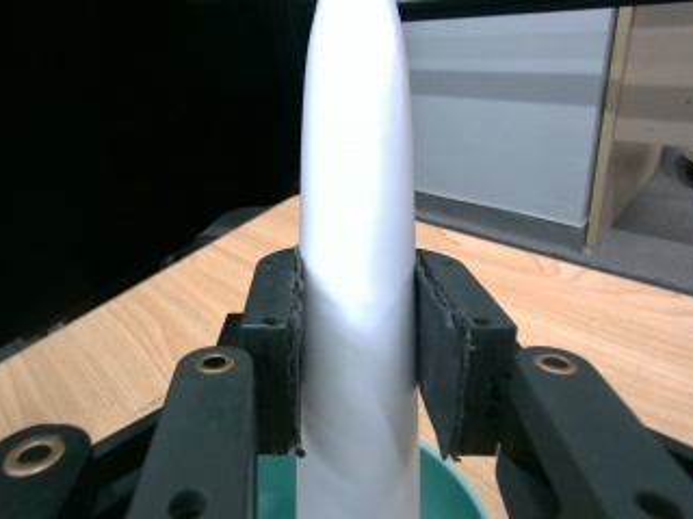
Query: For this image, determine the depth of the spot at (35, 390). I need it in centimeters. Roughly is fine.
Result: Somewhere near 32cm.
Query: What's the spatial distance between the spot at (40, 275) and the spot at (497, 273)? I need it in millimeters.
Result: Straight line: 588mm.
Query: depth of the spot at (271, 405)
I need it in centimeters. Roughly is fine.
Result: That's 8cm.
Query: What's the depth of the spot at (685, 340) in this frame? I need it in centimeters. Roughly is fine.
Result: The spot at (685, 340) sits about 29cm away.
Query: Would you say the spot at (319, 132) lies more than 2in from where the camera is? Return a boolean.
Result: True
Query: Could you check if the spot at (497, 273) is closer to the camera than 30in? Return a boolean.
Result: True
